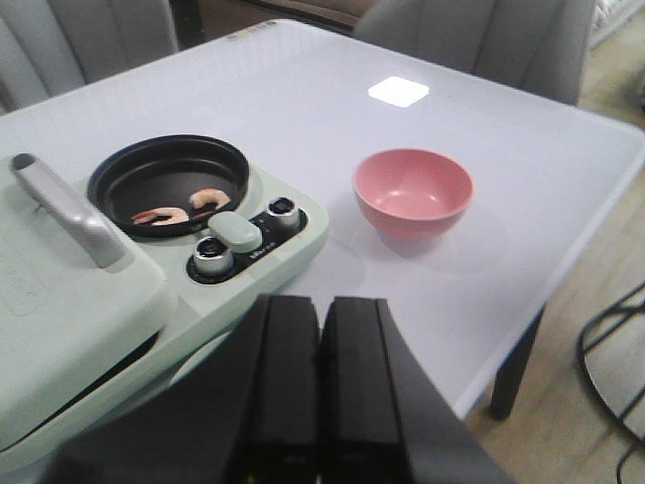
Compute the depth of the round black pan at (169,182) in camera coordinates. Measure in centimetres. 56.7 centimetres
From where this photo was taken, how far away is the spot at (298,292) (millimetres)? 508 millimetres
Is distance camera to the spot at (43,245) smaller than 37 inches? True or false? true
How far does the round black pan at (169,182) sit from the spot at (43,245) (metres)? 0.189 metres
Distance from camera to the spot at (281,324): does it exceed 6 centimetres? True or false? true
